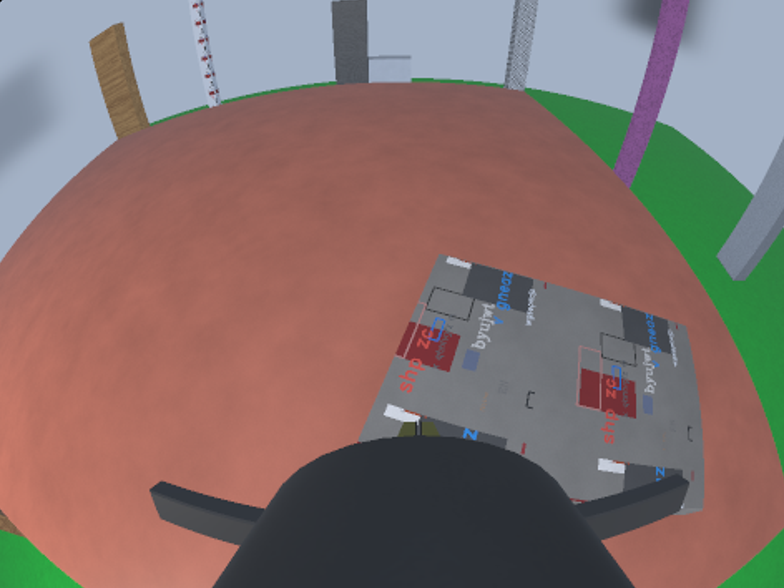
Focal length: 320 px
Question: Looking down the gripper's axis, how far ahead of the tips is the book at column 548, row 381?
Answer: 6.3 centimetres.

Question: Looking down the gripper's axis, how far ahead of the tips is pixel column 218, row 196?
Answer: 23.0 centimetres.

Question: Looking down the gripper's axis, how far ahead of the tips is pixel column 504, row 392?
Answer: 5.9 centimetres.

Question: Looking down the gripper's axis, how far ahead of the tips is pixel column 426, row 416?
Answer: 5.0 centimetres.

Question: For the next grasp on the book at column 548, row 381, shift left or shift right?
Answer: Right.

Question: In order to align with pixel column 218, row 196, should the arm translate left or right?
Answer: Left.

